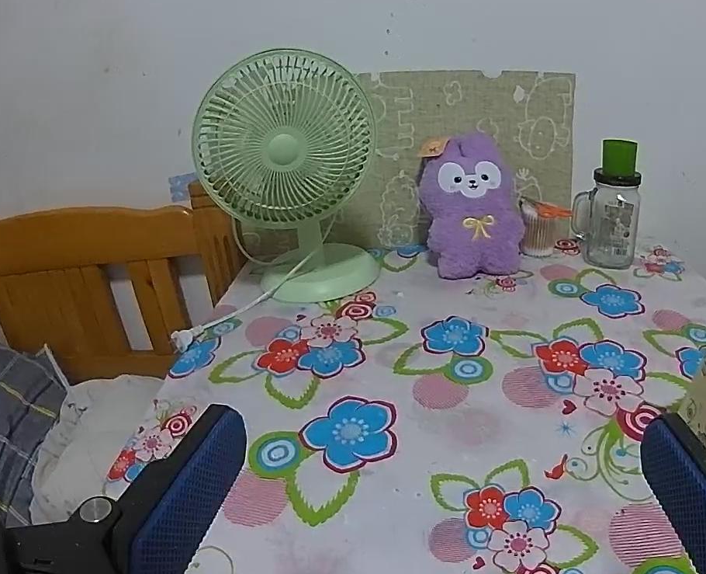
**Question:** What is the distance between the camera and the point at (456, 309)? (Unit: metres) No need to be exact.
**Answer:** 0.58 m

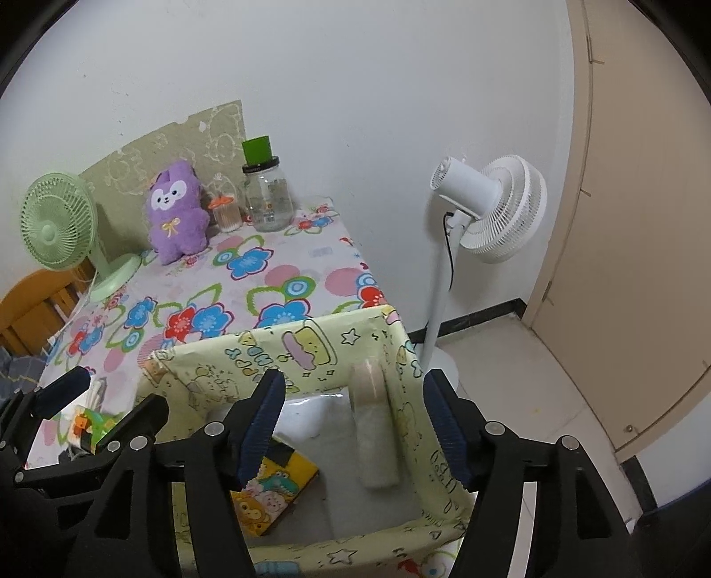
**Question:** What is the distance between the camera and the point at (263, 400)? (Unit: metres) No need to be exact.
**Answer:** 0.09 m

